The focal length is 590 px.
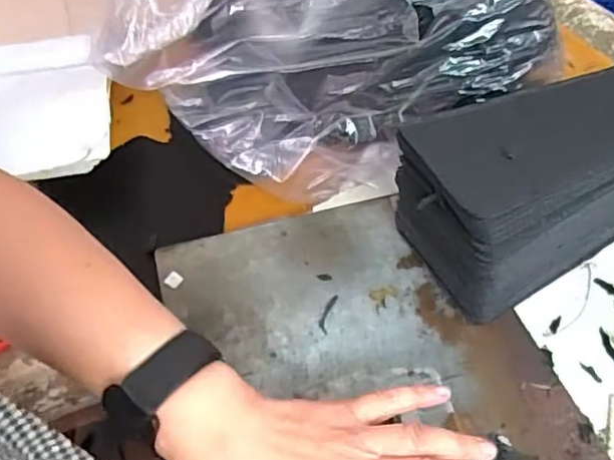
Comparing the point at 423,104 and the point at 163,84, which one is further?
the point at 163,84

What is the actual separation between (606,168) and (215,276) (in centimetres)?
30.8

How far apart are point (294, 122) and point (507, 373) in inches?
11.34

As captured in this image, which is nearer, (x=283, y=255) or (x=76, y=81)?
(x=283, y=255)

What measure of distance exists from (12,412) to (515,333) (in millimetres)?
343

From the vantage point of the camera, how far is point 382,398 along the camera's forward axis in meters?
0.353

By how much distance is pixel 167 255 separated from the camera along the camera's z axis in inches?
20.29

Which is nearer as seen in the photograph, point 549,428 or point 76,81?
point 549,428

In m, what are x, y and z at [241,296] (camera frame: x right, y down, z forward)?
(-0.052, 0.051, 0.483)

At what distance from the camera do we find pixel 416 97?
47.0 cm

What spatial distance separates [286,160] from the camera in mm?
567

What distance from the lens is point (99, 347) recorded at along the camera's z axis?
323mm

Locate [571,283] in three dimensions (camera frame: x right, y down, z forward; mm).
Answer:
(212, 42, 473)

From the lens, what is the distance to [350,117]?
20.22 inches

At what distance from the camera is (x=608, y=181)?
40.2cm

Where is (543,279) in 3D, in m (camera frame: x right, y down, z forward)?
(0.184, 0.037, 0.458)

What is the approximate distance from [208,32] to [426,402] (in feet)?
1.321

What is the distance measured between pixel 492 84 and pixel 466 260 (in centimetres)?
15.2

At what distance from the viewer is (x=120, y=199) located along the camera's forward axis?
0.716 metres

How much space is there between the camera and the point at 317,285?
0.482 meters

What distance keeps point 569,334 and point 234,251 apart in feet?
0.892

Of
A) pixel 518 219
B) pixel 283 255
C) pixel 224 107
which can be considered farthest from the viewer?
pixel 224 107

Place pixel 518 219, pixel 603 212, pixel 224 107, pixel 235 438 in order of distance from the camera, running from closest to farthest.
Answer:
1. pixel 235 438
2. pixel 518 219
3. pixel 603 212
4. pixel 224 107
